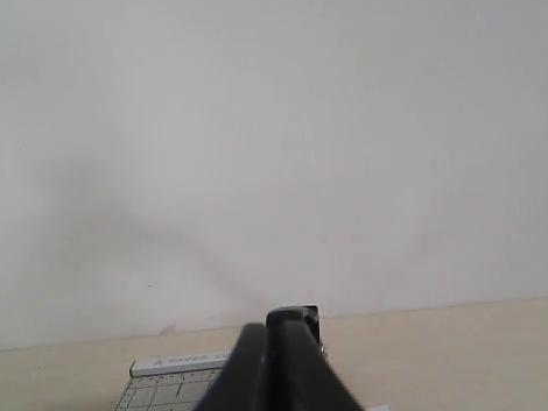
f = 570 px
real distance the surface at (208, 199) to the board located at (168, 391) ... 22.3 centimeters
real distance the surface at (531, 380) to the surface at (93, 240) ... 48.8 centimeters
real distance the surface at (459, 314) to the surface at (520, 273) ... 8.4 centimeters
real distance the surface at (213, 358) to the surface at (461, 75) ... 37.9 centimeters
depth to the board located at (168, 391) ... 52.1 centimeters
